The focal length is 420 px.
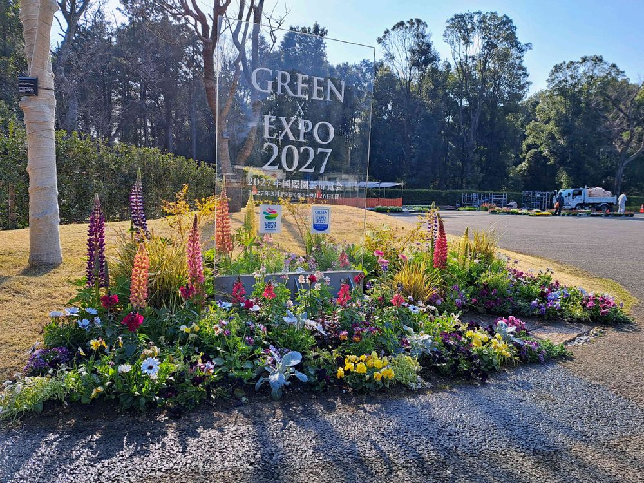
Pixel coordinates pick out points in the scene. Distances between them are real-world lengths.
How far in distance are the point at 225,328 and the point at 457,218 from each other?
2078cm

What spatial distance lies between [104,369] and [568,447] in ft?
8.69

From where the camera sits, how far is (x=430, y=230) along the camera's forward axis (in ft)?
18.6

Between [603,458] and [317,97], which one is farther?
[317,97]

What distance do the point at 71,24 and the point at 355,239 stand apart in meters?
21.7

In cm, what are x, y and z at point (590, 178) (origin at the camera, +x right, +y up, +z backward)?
(2689, 636, -4244)

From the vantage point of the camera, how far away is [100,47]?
22.8 m

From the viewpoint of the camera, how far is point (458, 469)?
2.04 m

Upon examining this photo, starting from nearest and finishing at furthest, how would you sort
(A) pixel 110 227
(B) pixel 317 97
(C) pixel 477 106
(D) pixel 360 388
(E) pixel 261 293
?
(D) pixel 360 388, (E) pixel 261 293, (B) pixel 317 97, (A) pixel 110 227, (C) pixel 477 106

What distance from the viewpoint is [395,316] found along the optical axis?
3797mm

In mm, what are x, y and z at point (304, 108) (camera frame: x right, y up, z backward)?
(-186, 1394, -4438)

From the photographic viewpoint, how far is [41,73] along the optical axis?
477 cm

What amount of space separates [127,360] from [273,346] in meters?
0.96

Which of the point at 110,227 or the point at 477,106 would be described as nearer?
the point at 110,227

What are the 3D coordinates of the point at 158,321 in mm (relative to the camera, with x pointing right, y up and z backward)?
(-1218, -596, -3146)

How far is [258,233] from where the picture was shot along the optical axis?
4.47 m

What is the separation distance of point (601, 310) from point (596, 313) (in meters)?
0.06

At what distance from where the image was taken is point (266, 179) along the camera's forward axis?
4.38 meters

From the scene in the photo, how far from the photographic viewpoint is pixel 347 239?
5.03 metres

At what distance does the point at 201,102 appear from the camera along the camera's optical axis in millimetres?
35625

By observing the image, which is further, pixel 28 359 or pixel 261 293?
pixel 261 293

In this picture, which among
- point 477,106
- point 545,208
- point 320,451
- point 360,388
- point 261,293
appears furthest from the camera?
point 477,106

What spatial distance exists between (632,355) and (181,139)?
38094 mm
